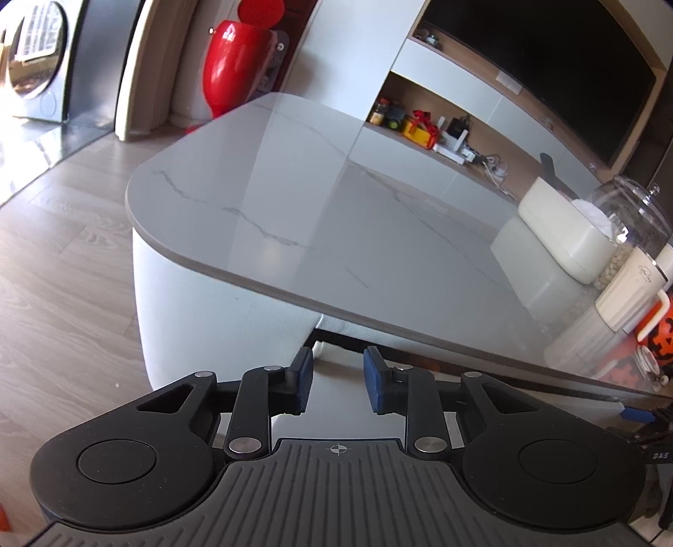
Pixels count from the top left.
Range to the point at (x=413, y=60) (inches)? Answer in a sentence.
The point at (x=413, y=60) lies at roughly 47.0 inches from the camera.

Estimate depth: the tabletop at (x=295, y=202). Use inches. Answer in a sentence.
The picture puts the tabletop at (x=295, y=202) at a depth of 9.1 inches.

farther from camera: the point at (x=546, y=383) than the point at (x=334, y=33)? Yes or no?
no

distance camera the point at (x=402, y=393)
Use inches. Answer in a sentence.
Along the camera's viewing axis, the point at (x=402, y=393) is 3.7 inches out.

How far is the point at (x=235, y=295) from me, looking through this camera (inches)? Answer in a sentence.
The distance between the lens and the point at (x=235, y=295) is 6.3 inches.

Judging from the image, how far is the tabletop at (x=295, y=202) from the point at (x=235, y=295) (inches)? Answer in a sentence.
From the tabletop at (x=295, y=202) to the point at (x=235, y=295) it is 3.9 inches.

